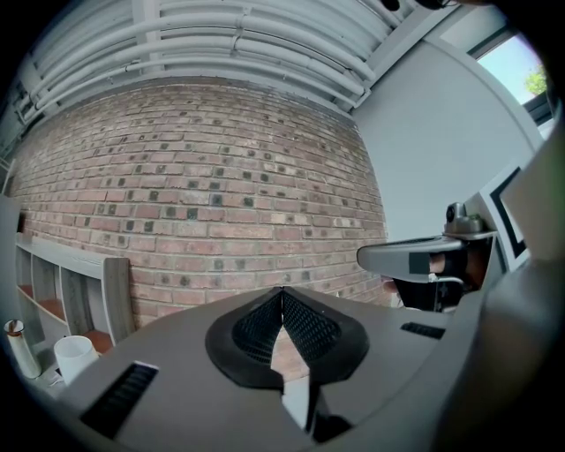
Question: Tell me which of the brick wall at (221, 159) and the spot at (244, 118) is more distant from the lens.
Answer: The spot at (244, 118).

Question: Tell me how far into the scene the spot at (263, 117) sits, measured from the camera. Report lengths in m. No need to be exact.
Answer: 0.63 m.

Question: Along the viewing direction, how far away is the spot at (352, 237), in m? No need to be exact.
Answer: 0.66 m.

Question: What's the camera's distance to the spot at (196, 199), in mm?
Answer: 435 mm.

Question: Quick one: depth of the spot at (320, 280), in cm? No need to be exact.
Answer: 54 cm.

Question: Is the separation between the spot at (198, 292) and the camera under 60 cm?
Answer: Yep.

